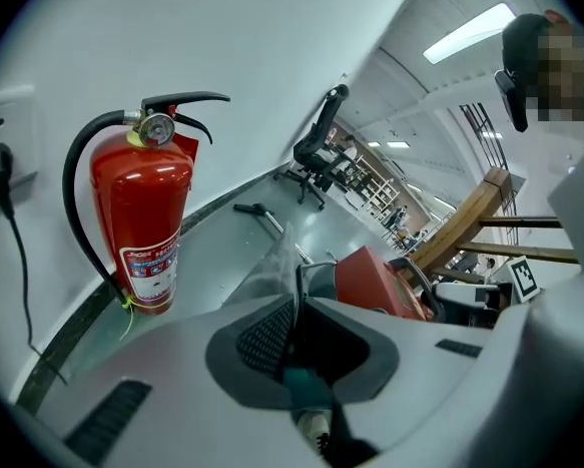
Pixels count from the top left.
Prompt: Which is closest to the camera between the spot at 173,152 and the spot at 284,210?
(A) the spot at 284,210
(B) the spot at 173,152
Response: (B) the spot at 173,152

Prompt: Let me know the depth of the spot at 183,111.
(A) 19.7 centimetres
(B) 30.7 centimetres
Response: (A) 19.7 centimetres

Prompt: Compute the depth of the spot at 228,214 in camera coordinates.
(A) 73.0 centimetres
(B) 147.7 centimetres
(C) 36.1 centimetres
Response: (A) 73.0 centimetres

